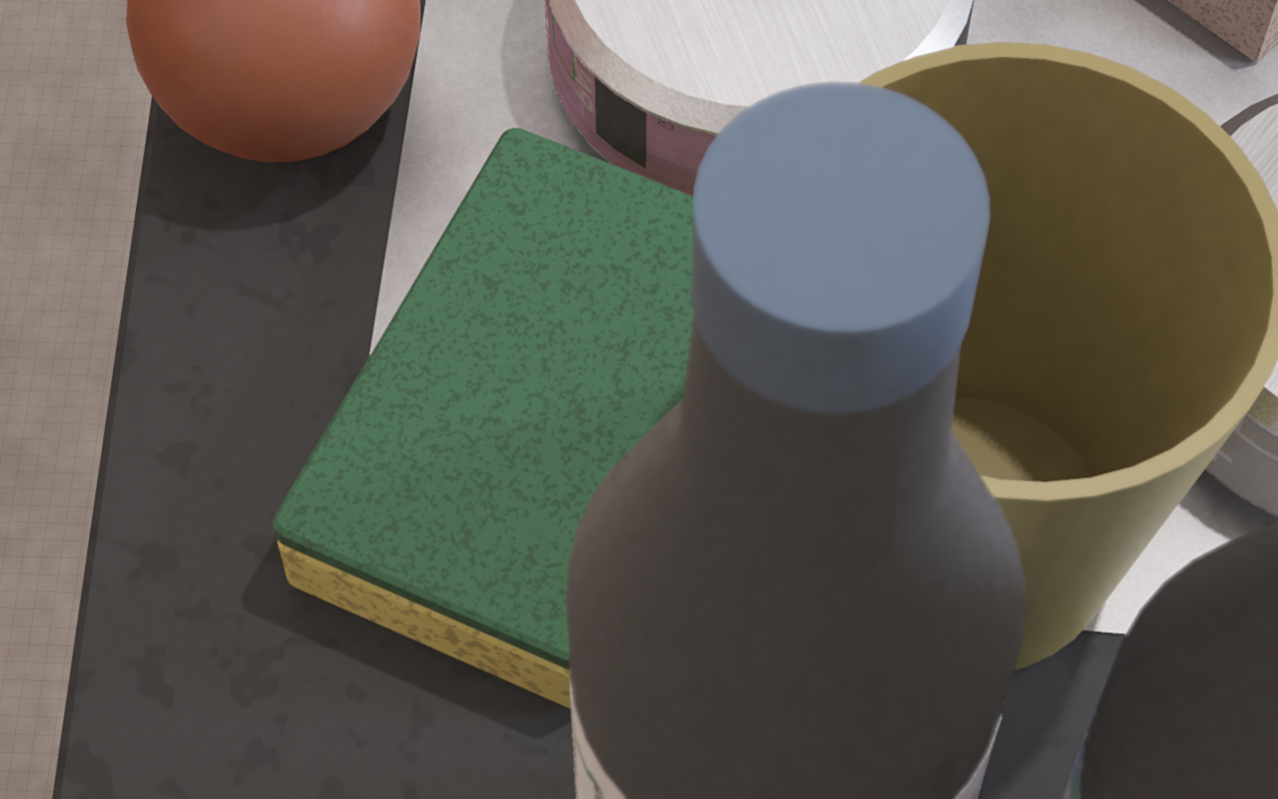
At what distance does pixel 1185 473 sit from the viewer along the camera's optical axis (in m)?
0.429

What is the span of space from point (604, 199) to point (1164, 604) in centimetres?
19.8

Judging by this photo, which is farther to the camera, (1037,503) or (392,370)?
(392,370)

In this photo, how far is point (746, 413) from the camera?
29.9 centimetres

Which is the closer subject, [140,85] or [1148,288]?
[1148,288]

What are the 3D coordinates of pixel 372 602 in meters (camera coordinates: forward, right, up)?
(0.502, -0.048, -0.036)

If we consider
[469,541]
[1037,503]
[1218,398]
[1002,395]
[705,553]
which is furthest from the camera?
[1002,395]

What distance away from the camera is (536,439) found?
50.3 centimetres

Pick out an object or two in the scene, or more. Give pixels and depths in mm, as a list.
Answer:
- sponge [499, 410]: 506 mm

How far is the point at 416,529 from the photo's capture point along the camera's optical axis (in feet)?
1.622

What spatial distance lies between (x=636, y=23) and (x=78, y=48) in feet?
2.776

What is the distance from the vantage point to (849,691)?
337 mm

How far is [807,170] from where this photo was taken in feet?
0.936

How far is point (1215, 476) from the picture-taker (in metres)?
0.522

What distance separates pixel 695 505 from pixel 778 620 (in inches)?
0.67

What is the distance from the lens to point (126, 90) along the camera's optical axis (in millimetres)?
1320

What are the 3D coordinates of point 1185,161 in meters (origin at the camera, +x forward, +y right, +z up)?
(0.456, 0.089, 0.039)

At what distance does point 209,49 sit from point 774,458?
246 millimetres
